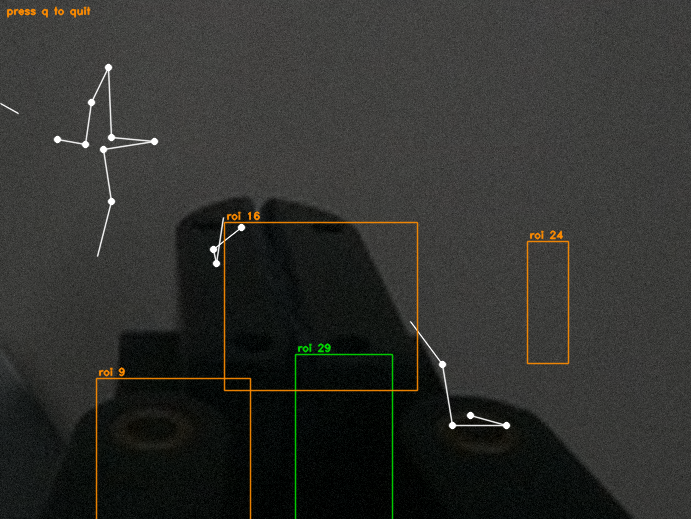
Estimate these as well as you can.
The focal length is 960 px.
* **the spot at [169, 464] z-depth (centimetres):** 6.7
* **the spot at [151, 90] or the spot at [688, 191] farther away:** spot at [688, 191]
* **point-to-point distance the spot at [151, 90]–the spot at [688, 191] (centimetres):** 8.0
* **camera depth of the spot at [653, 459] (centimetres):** 13.8
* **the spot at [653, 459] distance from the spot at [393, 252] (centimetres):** 4.6
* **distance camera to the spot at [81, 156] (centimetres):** 12.3
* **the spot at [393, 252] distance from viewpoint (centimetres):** 13.4
